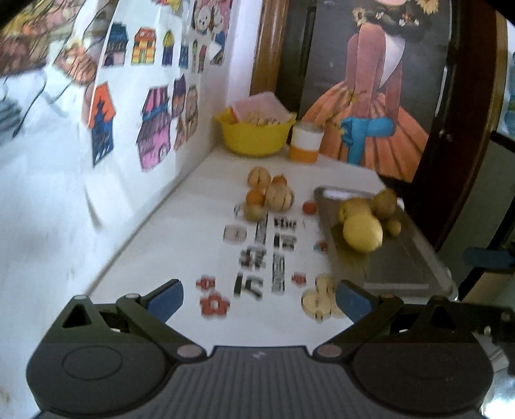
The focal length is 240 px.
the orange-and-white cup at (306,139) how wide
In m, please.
0.075 metres
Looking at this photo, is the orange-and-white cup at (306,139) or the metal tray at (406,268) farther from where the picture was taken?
the orange-and-white cup
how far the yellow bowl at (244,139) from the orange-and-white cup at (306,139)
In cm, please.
15.5 centimetres
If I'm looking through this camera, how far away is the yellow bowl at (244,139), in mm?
541 millimetres
